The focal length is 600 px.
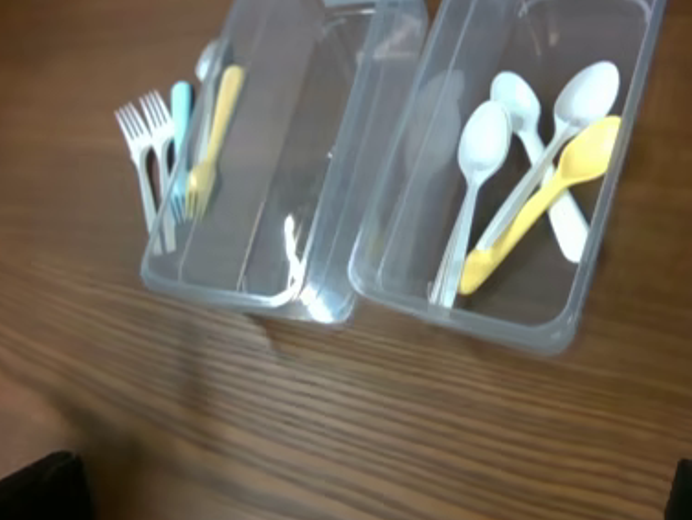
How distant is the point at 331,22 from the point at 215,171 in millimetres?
178

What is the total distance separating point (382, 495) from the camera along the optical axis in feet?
1.291

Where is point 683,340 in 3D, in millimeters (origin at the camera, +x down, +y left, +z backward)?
(49, -206, -350)

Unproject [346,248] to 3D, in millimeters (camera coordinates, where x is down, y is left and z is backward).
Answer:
(-8, -1, -427)

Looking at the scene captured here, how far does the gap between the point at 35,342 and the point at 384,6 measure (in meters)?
0.436

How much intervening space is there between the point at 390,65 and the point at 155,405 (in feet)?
1.078

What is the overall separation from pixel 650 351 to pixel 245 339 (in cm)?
29.5

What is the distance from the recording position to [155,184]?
58.3 centimetres

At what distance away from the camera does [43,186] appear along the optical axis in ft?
2.130

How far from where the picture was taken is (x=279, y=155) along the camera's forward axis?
53.1 cm

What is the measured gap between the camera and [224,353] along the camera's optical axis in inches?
19.00

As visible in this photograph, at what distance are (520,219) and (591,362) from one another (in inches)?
4.14

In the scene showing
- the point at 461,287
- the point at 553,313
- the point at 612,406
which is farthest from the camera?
the point at 461,287

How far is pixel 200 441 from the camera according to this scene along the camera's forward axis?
46.4 cm

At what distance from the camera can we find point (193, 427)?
47.1 cm

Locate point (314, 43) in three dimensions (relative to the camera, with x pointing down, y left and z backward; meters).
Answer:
(-0.200, 0.028, -0.554)

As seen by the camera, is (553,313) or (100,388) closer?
(553,313)

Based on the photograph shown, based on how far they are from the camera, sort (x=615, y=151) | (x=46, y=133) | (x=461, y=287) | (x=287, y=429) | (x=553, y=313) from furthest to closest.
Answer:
1. (x=46, y=133)
2. (x=287, y=429)
3. (x=461, y=287)
4. (x=553, y=313)
5. (x=615, y=151)

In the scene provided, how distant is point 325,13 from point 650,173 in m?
0.323

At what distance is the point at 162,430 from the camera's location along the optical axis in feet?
1.581

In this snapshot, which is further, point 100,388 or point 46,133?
point 46,133

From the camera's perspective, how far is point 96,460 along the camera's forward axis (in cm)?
49.8

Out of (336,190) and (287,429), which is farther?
(287,429)
